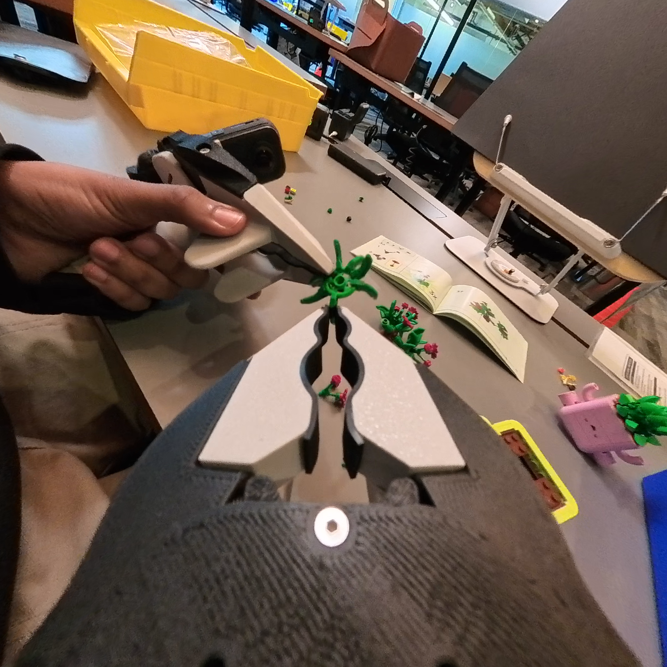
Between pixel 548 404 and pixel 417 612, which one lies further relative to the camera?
pixel 548 404

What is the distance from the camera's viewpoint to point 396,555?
4.6 centimetres

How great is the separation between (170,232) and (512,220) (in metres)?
2.31

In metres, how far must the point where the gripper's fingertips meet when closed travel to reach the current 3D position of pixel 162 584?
0.12

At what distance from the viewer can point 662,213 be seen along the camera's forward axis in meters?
0.34

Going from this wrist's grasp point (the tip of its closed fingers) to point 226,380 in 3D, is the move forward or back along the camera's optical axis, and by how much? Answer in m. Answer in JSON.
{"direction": "back", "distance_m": 0.066}

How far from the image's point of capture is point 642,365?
1.715ft

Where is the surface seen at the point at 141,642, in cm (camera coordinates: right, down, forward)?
(-2.6, 4.2, 3.8)

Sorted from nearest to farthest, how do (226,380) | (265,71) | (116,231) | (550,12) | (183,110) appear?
(226,380), (116,231), (183,110), (265,71), (550,12)

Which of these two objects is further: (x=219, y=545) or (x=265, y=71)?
(x=265, y=71)

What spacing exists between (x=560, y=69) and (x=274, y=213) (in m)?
0.56

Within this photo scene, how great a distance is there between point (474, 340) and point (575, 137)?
33.2cm

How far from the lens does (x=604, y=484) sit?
0.898 ft

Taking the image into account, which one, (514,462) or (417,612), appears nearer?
(417,612)

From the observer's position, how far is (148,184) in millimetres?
146

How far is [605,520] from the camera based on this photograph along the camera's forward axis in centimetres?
24.5

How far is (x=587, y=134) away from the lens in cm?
38.7

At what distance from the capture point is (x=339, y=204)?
47.0 centimetres

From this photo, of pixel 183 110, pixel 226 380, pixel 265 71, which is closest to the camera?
pixel 226 380

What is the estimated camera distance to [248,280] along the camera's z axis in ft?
0.58

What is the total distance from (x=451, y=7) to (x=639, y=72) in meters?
6.13

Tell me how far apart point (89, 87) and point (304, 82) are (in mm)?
324

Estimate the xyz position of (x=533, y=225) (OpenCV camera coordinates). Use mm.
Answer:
(1471, -793, 2056)

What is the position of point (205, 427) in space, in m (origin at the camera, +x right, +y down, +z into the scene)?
(-0.033, 0.024, 0.072)

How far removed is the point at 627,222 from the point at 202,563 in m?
0.53

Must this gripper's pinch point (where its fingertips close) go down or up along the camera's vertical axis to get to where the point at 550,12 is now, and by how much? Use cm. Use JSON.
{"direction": "up", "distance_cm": 462.5}

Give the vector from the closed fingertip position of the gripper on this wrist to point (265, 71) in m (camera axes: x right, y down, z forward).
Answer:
(-0.134, -0.504, 0.400)
